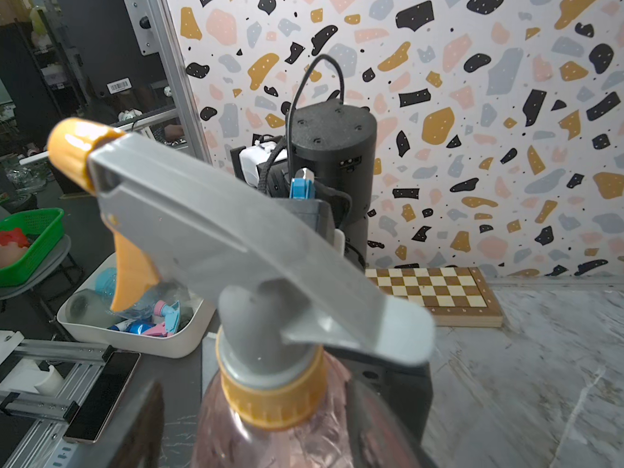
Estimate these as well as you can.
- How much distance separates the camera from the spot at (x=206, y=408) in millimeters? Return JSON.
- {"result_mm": 93}
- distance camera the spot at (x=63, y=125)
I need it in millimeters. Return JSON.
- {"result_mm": 64}
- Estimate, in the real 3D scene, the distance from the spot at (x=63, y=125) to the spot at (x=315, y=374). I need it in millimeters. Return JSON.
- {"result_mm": 84}
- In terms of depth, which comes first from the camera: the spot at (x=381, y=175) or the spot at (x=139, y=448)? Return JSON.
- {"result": "spot at (x=139, y=448)"}
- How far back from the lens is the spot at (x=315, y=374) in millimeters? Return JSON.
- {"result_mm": 79}
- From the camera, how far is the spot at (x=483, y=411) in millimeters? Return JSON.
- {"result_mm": 528}
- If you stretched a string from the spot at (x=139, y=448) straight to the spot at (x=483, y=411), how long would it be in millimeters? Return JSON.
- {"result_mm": 573}
